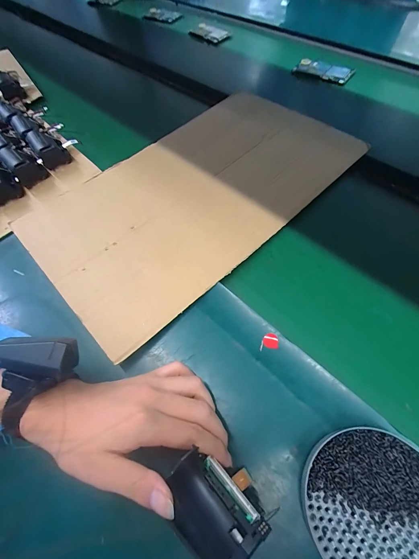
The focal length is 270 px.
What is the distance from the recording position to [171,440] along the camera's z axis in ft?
0.707

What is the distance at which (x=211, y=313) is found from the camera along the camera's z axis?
0.324 meters

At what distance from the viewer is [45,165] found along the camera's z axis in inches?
19.40

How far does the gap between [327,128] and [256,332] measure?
39.3 cm

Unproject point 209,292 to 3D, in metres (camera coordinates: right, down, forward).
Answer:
(0.000, 0.017, 0.341)

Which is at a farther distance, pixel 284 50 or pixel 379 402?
pixel 284 50

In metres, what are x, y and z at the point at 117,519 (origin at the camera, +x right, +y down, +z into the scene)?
(-0.083, 0.215, 0.243)

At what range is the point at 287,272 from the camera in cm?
35.9

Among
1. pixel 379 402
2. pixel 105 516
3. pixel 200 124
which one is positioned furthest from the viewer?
pixel 200 124

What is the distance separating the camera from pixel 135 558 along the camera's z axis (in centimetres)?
23.1

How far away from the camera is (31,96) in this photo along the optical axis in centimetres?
66.0

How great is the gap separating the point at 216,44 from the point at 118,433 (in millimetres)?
875

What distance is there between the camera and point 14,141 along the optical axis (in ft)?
1.617

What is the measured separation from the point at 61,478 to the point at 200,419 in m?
0.155

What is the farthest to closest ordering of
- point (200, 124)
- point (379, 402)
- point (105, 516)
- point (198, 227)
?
point (200, 124), point (198, 227), point (379, 402), point (105, 516)

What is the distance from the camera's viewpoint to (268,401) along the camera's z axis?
0.279 metres

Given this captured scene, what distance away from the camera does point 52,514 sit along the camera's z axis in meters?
0.251

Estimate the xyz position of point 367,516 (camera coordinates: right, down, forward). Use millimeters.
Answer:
(128, 192, 219)

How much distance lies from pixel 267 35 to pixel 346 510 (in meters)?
1.012

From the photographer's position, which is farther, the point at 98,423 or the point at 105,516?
the point at 105,516

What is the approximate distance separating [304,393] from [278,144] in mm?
402

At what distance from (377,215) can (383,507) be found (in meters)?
0.337
